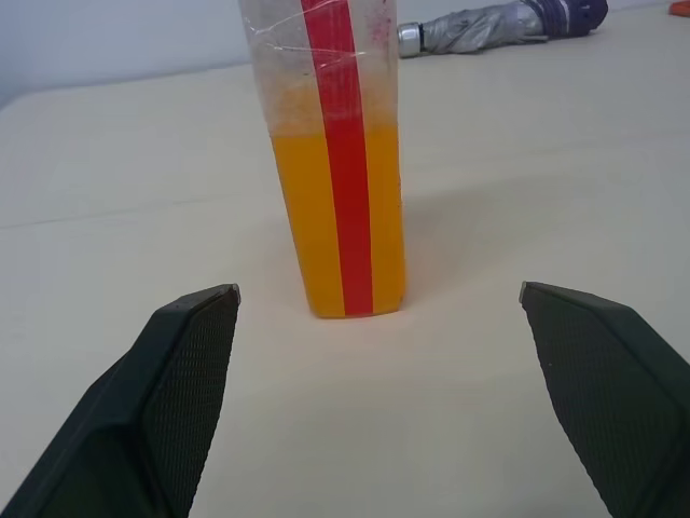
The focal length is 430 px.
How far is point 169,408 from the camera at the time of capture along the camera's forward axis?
0.064 m

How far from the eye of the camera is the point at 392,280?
17.5 cm

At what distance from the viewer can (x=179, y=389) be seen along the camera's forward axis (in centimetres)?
6.7

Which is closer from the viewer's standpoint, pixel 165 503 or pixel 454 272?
pixel 165 503

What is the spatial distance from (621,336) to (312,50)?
11.4cm

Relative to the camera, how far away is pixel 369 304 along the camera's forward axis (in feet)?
0.586

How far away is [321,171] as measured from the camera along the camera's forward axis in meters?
0.150

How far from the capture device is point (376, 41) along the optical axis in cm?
13.2

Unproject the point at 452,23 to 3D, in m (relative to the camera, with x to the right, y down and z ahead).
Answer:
(0.118, -0.270, 0.476)

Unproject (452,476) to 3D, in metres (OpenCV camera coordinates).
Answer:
(0.030, 0.061, 0.120)

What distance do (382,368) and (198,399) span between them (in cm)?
9.2

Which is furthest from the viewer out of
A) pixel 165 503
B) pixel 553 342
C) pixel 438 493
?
pixel 438 493

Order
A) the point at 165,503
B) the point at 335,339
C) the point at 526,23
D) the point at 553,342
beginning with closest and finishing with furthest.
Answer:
the point at 165,503 → the point at 553,342 → the point at 335,339 → the point at 526,23

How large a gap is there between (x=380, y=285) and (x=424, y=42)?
1.357ft

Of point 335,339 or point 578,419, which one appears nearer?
point 578,419

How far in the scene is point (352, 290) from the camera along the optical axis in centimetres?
17.5

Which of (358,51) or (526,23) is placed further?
(526,23)

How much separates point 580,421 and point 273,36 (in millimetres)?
130

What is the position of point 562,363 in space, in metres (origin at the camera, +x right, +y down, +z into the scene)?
(0.043, 0.020, 0.085)

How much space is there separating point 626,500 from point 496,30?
519 mm

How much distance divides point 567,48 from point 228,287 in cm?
51.0

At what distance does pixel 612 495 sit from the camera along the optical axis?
0.070 m

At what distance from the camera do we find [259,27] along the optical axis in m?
0.130
